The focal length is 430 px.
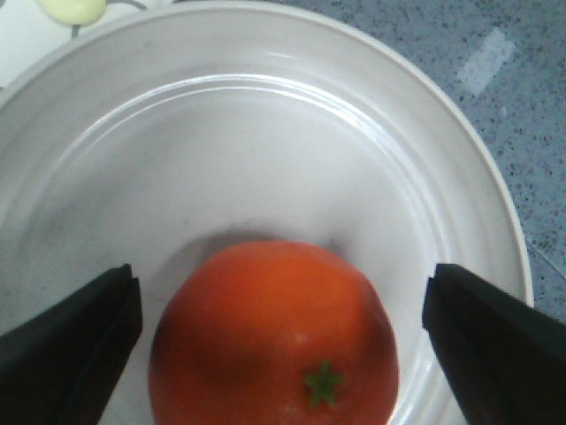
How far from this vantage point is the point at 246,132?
166 mm

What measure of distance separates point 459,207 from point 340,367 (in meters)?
0.098

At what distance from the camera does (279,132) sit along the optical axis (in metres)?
0.169

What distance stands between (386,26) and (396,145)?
60 mm

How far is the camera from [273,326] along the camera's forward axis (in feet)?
0.324

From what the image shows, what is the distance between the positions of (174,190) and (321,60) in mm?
73

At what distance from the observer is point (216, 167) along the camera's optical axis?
162 mm

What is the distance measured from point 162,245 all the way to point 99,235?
0.069 ft

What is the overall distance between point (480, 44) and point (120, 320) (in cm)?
19.7

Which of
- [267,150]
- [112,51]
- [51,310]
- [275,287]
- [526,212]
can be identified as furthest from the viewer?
[526,212]

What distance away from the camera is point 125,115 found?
0.506ft

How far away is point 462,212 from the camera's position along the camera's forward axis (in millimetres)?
170

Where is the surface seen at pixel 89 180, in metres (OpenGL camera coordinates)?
(-0.067, 0.004, -0.151)

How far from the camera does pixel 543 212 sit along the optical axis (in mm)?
200

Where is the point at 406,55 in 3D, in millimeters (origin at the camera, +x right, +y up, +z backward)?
(55, 62, -196)

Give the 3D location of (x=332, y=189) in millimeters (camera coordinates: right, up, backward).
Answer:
(19, 1, -171)

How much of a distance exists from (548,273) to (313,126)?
12.5cm

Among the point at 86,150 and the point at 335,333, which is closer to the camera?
the point at 335,333

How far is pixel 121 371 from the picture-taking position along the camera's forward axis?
0.099 m

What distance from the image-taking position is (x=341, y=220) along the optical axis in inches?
6.74

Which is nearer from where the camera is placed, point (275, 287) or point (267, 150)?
point (275, 287)

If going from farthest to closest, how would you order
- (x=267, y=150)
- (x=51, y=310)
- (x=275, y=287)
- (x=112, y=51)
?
(x=267, y=150) > (x=112, y=51) > (x=275, y=287) > (x=51, y=310)

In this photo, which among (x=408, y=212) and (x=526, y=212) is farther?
(x=526, y=212)
